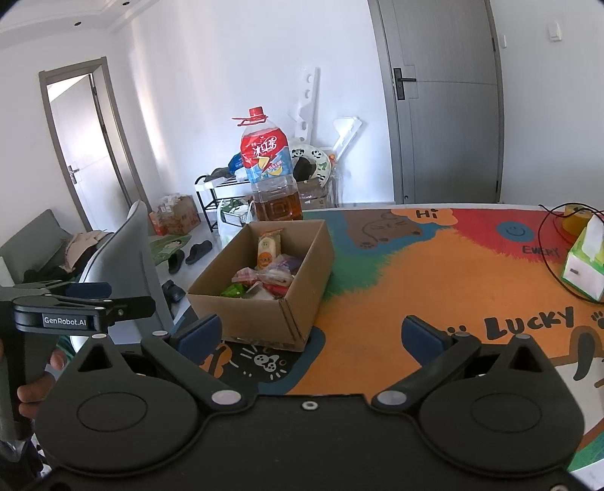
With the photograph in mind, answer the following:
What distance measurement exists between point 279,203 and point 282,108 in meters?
1.631

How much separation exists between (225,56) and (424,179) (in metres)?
1.853

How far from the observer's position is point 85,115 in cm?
198.5

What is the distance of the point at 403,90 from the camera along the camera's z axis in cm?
166.3

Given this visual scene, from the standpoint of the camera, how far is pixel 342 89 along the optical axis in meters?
1.771

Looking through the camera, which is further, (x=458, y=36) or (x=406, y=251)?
(x=458, y=36)

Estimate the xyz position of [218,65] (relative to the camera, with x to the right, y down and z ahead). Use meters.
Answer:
(-0.742, -1.481, 1.848)

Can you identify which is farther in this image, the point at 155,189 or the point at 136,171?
the point at 155,189

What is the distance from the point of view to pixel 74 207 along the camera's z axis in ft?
5.876

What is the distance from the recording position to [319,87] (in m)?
1.804

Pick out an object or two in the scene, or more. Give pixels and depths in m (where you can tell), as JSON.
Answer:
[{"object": "upright orange-labelled packet", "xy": [267, 249], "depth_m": 0.487}, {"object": "big iced-tea bottle", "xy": [273, 170], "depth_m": 0.605}, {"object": "tissue box", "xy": [583, 264]}, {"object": "open cardboard box", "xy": [245, 315], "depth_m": 0.346}]

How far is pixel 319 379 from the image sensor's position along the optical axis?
336 millimetres

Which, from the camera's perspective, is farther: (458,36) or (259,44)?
(259,44)

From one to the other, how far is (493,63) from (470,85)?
0.273 meters

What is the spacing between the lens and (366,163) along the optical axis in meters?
2.047

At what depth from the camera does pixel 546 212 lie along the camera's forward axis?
540 mm

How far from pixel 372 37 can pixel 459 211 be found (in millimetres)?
1617

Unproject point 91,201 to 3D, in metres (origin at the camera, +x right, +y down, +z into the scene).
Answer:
(-2.515, -0.551, 2.502)
